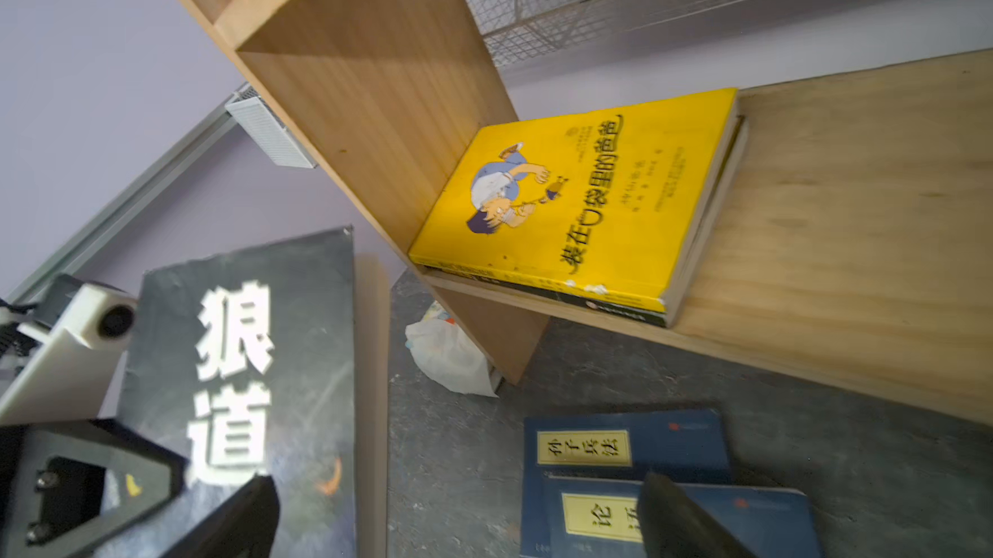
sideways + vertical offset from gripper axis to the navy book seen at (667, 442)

Shift 193 mm right and 190 mm down.

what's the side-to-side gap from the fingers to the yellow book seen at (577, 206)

Something like 82 mm right.

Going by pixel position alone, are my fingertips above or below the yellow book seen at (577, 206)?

In the camera image, the fingertips are below the yellow book seen at (577, 206).

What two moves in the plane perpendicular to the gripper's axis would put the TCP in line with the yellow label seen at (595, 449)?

You'd move 139 mm right and 219 mm down.

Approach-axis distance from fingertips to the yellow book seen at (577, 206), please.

Around 181 mm forward.

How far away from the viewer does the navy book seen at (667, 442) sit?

Somewhere near 344 mm.

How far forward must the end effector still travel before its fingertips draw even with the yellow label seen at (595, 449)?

201 mm forward.

